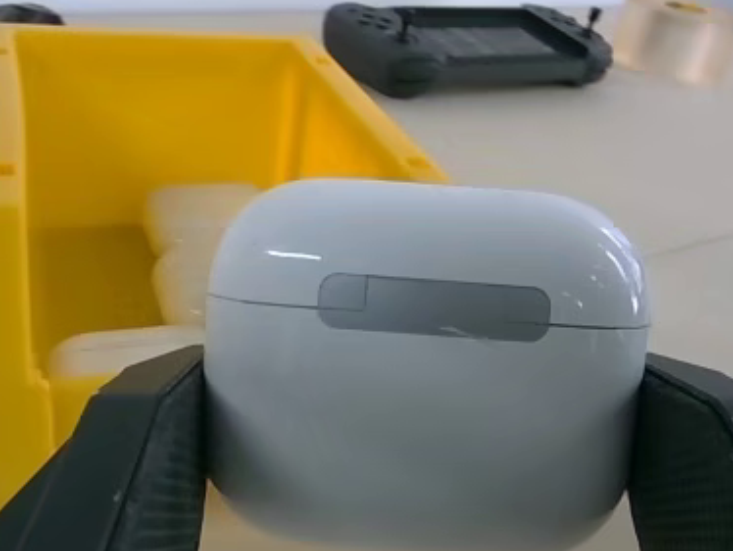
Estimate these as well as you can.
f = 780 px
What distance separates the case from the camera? Depth: 0.085 meters.
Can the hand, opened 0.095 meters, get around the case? Yes.
